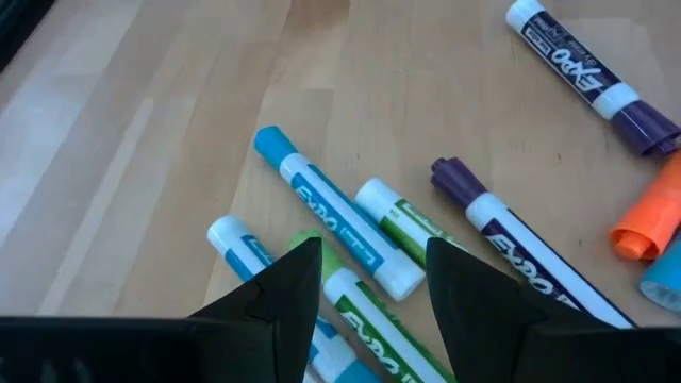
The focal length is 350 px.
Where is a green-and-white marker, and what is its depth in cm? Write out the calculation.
Location: (366, 309)
Edge pixels: (353, 327), (381, 302)
Span in the image = √((381 - 353)² + (327 - 302)²) = 38 px
Real span ≈ 1.5 cm
Distance = focal length × real span / span in the image = 350 × 1.5 / 38 = 13.8 cm
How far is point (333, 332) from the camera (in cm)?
14.3
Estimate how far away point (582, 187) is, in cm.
16.9
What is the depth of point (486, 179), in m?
0.179
